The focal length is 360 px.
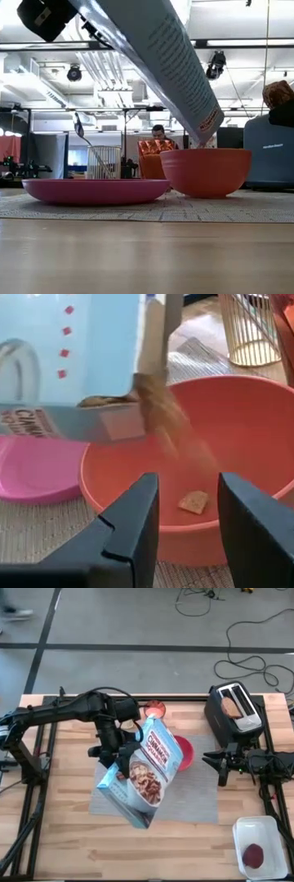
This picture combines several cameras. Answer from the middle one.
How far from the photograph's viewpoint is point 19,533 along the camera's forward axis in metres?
0.310

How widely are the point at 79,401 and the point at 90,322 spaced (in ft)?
0.125

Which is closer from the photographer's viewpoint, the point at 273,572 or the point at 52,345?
the point at 273,572

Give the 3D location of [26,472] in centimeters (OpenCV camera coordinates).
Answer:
(-12.5, 3.3, 37.6)

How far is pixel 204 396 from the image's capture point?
287 millimetres

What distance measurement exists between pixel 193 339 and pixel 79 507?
1.167 feet

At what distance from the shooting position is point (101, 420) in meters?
0.174

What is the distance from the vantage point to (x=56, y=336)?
16.9 centimetres

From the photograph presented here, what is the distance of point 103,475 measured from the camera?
0.250 meters

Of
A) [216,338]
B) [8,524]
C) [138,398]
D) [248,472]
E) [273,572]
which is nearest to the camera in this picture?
[273,572]

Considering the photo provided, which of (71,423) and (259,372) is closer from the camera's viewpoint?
(71,423)

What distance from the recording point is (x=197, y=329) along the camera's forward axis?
1.939 feet

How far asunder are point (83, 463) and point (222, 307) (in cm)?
29.5

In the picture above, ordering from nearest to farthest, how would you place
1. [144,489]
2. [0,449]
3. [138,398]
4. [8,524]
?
[144,489], [138,398], [8,524], [0,449]

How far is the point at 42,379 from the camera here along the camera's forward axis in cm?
16.7

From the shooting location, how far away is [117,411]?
16.7cm

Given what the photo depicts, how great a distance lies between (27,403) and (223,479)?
107 millimetres

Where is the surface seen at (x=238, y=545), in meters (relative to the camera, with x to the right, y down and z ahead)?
(0.022, 0.025, 0.085)

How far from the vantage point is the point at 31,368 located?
0.168 metres

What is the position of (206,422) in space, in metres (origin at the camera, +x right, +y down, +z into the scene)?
(0.049, -0.015, 0.290)

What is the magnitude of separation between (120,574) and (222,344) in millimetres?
497

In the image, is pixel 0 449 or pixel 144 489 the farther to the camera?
pixel 0 449
